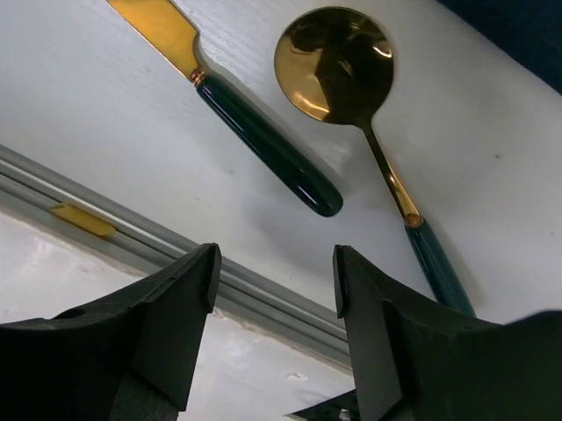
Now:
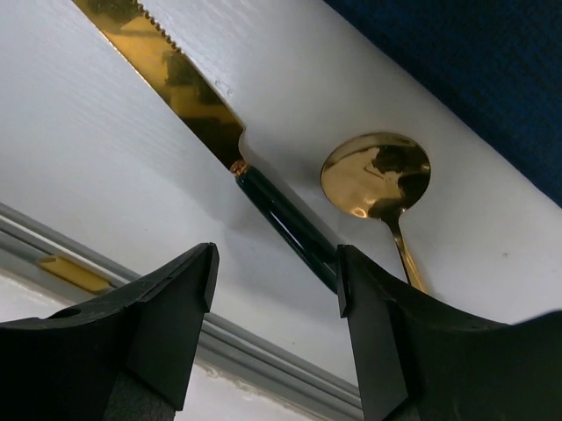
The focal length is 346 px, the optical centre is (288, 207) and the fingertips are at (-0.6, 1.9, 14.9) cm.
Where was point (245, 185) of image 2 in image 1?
[206, 94]
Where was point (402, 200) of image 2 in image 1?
[369, 97]
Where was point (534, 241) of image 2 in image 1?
[527, 136]
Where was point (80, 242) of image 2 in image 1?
[86, 186]
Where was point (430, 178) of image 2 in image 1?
[395, 66]
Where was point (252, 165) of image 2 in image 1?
[210, 72]
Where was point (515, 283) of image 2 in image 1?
[514, 192]
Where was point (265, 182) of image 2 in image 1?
[228, 93]
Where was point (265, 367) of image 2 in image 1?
[271, 310]
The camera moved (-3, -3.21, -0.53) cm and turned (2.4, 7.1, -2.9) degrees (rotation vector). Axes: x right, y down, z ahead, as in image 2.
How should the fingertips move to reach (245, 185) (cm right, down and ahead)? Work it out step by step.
Same point in image 1: (206, 94)
Lens distortion: small
Without the rotation = (206, 94) rotated by (-2.4, -7.1, 2.9) degrees = (166, 101)
Shift in y = 101 - 185 = -84 px
Pixels from centre = 101 - 207 = -106 px
Depth = (focal length · move down - pixels from centre · move ahead) / shift = (346 · (-3.21) - (-106) · (-0.53)) / (-84) = (-1110.66 - 56.18) / (-84) = -1166.84 / (-84) = 13.9 cm
Right of the camera = (x - centre x) · depth / focal length = (245 - 288) · 13.9 / 346 = -1.7 cm
Down from the camera = (y - centre y) · depth / focal length = (185 - 207) · 13.9 / 346 = -0.9 cm
From the fingertips = (right, down, depth) - fingertips = (-1.7, -0.9, 13.9) - (-0.6, 1.9, 14.9) = (-1.1, -2.8, -1.0) cm
Would closing now pinch that exact spot? no
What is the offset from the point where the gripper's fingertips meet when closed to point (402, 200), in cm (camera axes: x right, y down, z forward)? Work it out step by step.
Same point in image 1: (369, 97)
Lens distortion: small
Without the rotation = (369, 97) rotated by (-2.4, -7.1, 2.9) degrees = (329, 118)
Shift in y = 118 - 200 = -82 px
Pixels from centre = 118 - 207 = -89 px
Depth = (focal length · move down - pixels from centre · move ahead) / shift = (346 · (-3.21) - (-89) · (-0.53)) / (-82) = (-1110.66 - 47.17) / (-82) = -1157.83 / (-82) = 14.1 cm
Right of the camera = (x - centre x) · depth / focal length = (402 - 288) · 14.1 / 346 = 4.6 cm
Down from the camera = (y - centre y) · depth / focal length = (200 - 207) · 14.1 / 346 = -0.3 cm
From the fingertips = (right, down, depth) - fingertips = (4.6, -0.3, 14.1) - (-0.6, 1.9, 14.9) = (5.2, -2.2, -0.8) cm
Would closing now pinch that exact spot? no
